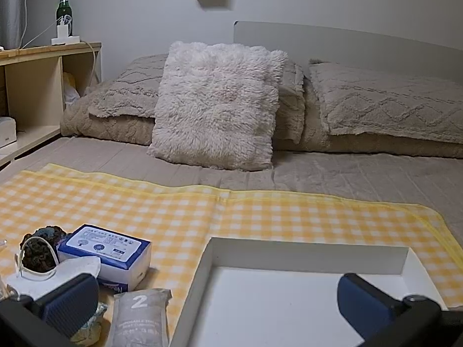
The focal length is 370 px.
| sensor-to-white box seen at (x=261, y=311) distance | 47 centimeters. |
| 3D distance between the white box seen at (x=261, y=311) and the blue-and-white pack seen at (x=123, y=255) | 20 centimeters. |
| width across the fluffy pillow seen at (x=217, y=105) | 34 centimeters. |
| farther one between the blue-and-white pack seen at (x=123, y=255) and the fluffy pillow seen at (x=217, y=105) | The fluffy pillow. |
